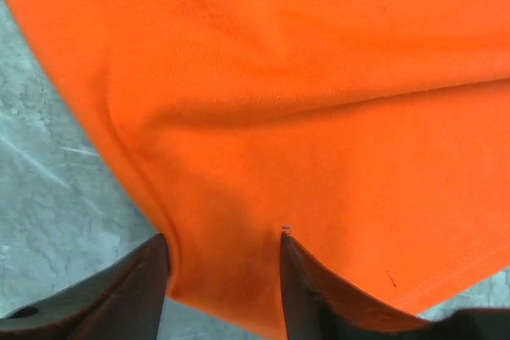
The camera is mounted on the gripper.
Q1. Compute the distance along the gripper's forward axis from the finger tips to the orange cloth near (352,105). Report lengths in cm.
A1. roughly 4.4 cm

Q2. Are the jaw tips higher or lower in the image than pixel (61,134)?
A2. lower

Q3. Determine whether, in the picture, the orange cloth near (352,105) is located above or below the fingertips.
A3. above

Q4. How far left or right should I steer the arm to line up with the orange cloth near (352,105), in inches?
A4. 2.0 in right

